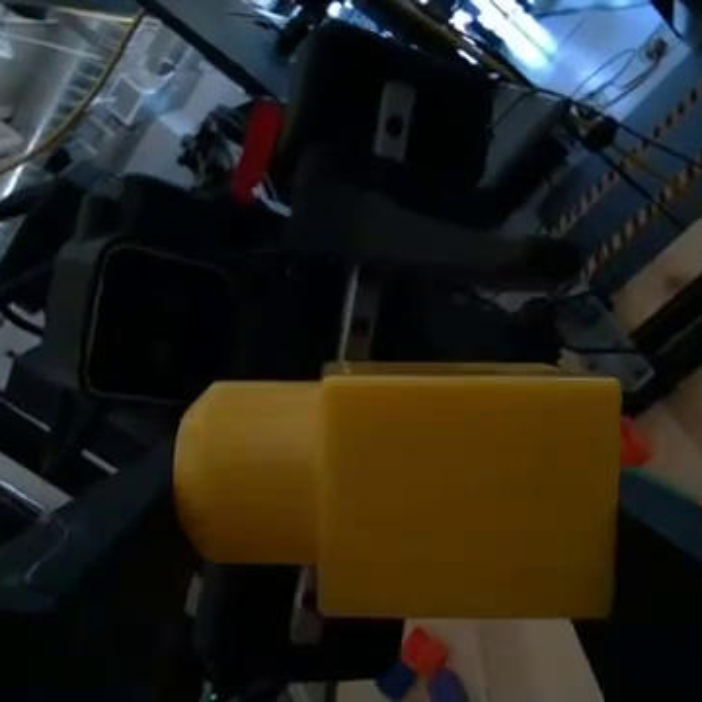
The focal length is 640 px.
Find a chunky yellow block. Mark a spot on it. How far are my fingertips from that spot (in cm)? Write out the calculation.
Where the fingertips would meet: pixel (376, 461), depth ~ 10.9 cm
Chunky yellow block: pixel (418, 480), depth ~ 8.2 cm
Forward = object depth - fingertip depth = 8.2 - 10.9 = -2.7 cm
Right of the fingertips ~ 0.3 cm
Down from the fingertips ~ -0.2 cm
Straight-line distance = sqrt(forward**2 + right**2 + down**2) = sqrt((-2.7)**2 + 0.3**2 + (-0.2)**2) = 2.7 cm
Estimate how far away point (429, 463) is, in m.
0.082
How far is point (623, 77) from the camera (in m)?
3.378
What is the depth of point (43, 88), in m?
4.354
